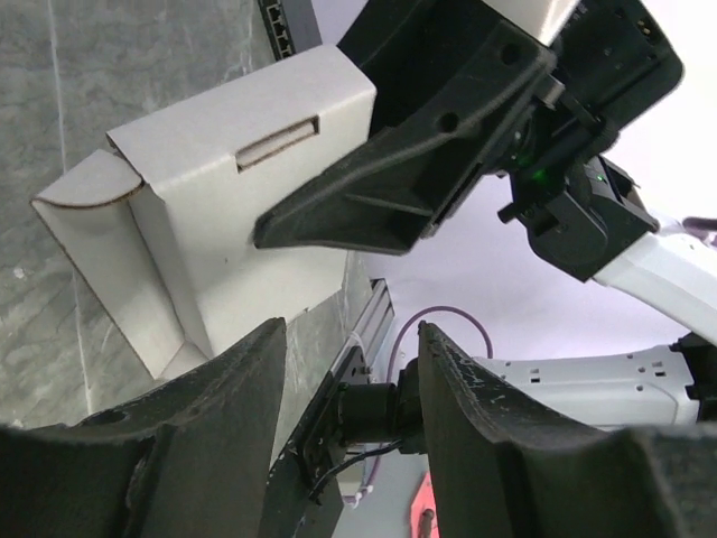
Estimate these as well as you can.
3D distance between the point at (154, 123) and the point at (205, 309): 7.2 cm.
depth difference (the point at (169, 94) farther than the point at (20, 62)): 10.5 cm.
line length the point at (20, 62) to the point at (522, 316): 68.0 cm.
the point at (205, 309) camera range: 18.1 cm.
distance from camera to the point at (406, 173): 19.5 cm.
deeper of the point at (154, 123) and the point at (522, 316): The point at (522, 316).
